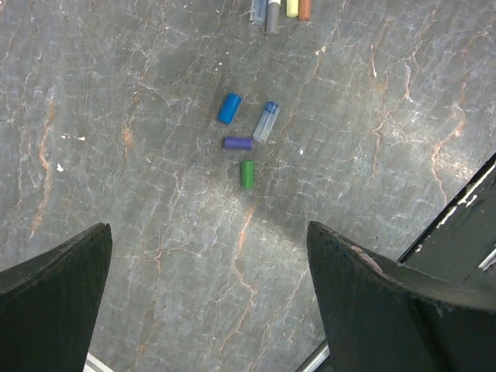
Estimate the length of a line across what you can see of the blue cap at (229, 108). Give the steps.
True size ≈ 3.2 cm
Edge pixels: (222, 122), (236, 95)
Size in the image = √((236 − 222)² + (122 − 95)²) = 30 px
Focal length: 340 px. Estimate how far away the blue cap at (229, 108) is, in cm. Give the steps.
Depth = focal length × true size ÷ size in the image = 340 × 3.2 ÷ 30 = 36.3 cm
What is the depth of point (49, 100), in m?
0.400
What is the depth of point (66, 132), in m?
0.402
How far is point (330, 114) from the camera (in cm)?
36.2
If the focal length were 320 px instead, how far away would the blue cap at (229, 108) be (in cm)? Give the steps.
Depth = focal length × true size ÷ size in the image = 320 × 3.2 ÷ 30 = 34.1 cm
